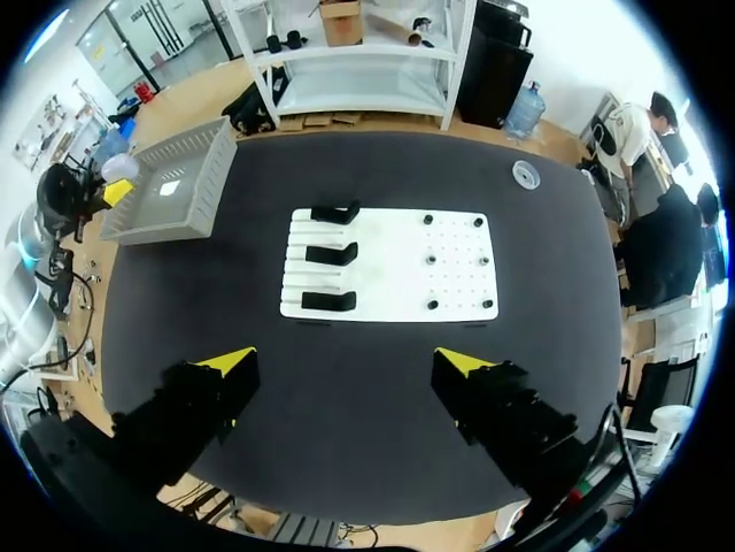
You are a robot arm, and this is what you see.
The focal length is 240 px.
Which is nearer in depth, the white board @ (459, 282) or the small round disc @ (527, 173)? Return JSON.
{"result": "white board"}
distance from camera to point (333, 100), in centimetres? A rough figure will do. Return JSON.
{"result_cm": 128}
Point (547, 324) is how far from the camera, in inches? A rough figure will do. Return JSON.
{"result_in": 11}
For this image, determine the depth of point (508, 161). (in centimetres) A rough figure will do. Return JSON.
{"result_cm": 37}
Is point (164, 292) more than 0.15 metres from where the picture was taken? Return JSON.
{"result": true}
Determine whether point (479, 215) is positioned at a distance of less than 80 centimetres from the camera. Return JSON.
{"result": true}
